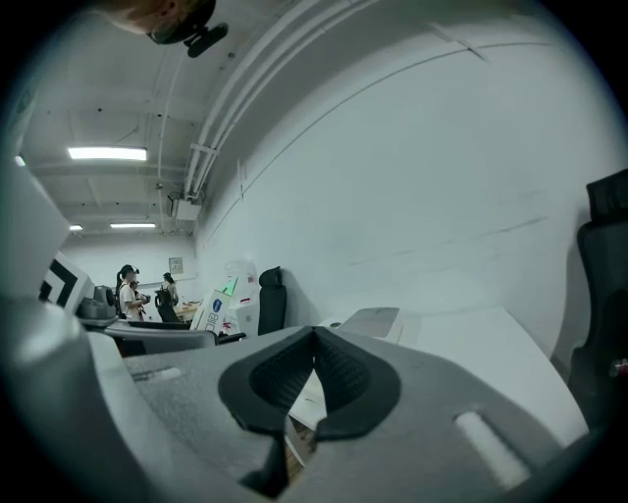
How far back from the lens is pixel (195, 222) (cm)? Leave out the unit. 398.8
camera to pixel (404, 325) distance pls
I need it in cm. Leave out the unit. 55.3
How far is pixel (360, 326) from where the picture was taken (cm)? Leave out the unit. 50.1
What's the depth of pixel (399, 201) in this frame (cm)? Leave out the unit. 63.9
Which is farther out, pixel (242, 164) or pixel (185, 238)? pixel (185, 238)
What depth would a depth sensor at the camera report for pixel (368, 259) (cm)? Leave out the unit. 75.8
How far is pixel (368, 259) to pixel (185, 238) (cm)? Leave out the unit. 613.9
